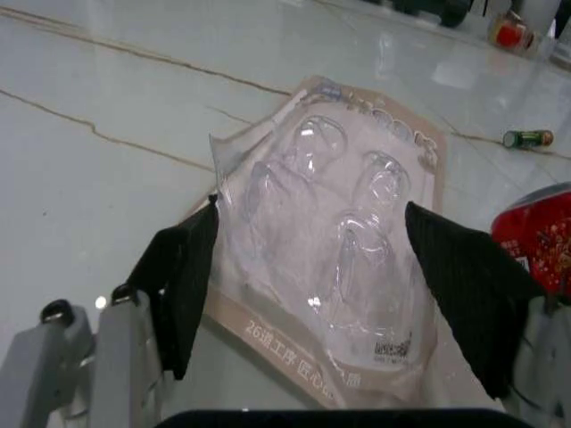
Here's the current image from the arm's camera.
What's the range from the camera to the flat white pouch at (335, 268) in inches? Answer: 5.0
Give me the range from the camera to the crushed red can at (540, 241). Report lengths in inches. Answer: 4.2
For this image, is the camera closer to pixel (396, 18) or not, when compared with pixel (238, 186)? Write 1 for yes and 0 for no. Answer: 0
quick check: pixel (202, 351) or pixel (105, 101) closer to cam? Answer: pixel (202, 351)
what depth is pixel (361, 185) at
Report lengths in inches. Answer: 6.5
Give the 3D distance separating the flat white pouch at (335, 268) and the crushed red can at (540, 241). Report lengths in inches. Answer: 3.0
How far does the camera sit from pixel (302, 103) in inches? Answer: 8.5
From this vantage point, how far off is pixel (368, 199) in inches? Answer: 6.3
